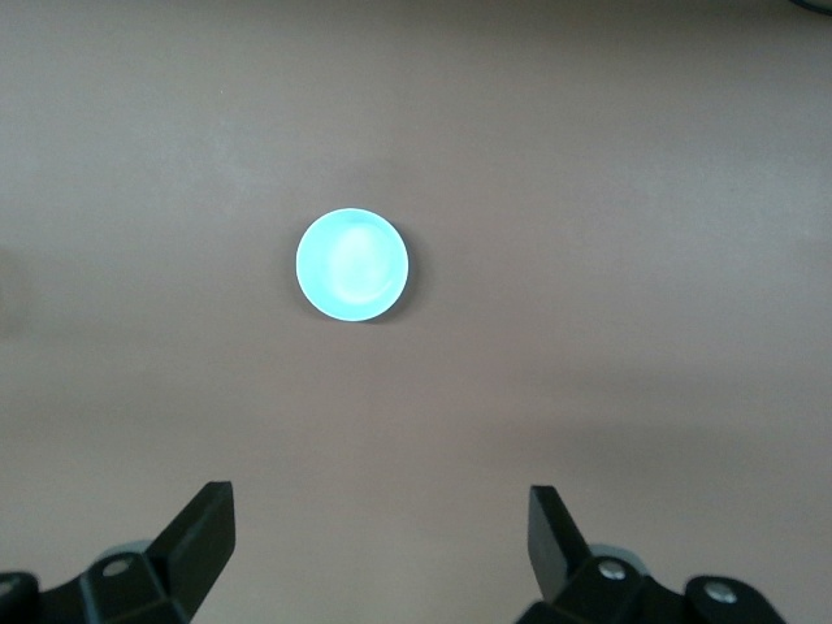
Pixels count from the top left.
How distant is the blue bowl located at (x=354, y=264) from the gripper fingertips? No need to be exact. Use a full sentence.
The blue bowl located at (x=354, y=264) lies roughly 17 inches from the fingertips.

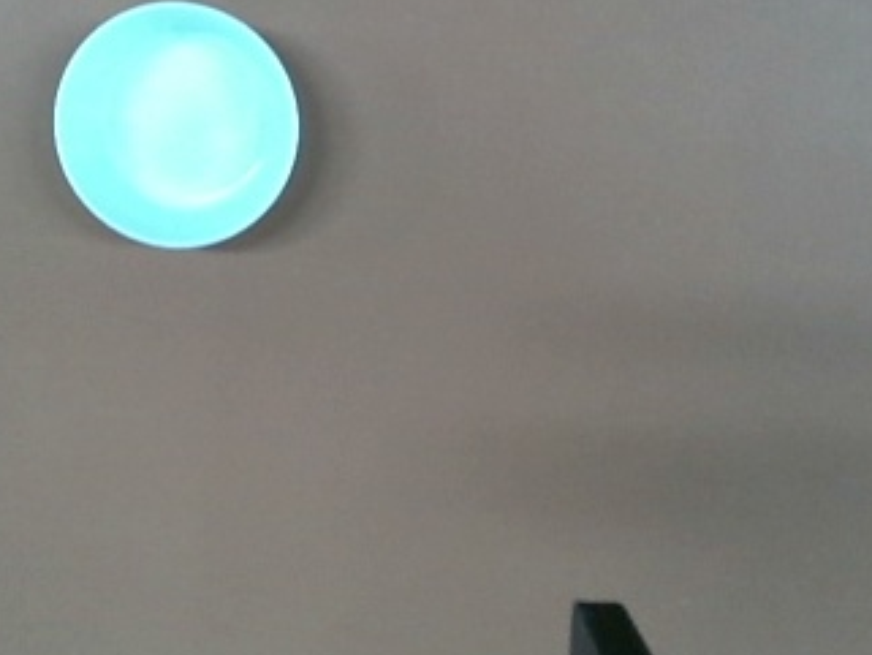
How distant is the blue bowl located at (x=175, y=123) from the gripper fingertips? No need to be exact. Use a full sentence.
The blue bowl located at (x=175, y=123) lies roughly 16 inches from the fingertips.

